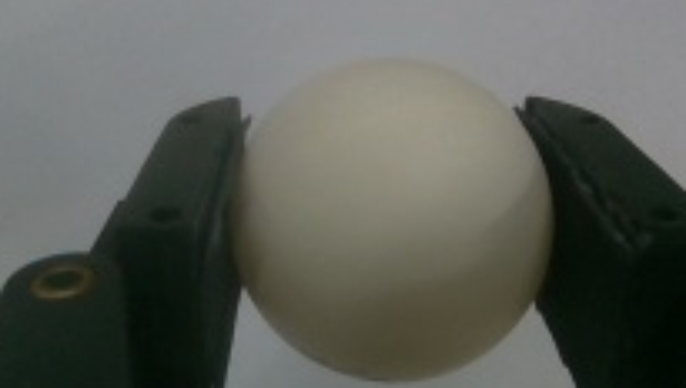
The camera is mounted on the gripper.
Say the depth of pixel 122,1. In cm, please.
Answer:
23.4 cm, roughly.
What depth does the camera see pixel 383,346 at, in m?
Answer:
0.081 m from the camera.
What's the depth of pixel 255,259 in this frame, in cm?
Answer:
I'd say 8.6 cm.
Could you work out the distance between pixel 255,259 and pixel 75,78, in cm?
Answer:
Just about 16.0 cm.
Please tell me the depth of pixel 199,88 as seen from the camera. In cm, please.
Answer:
That's 23.3 cm.
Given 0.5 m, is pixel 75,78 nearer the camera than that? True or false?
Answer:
True.
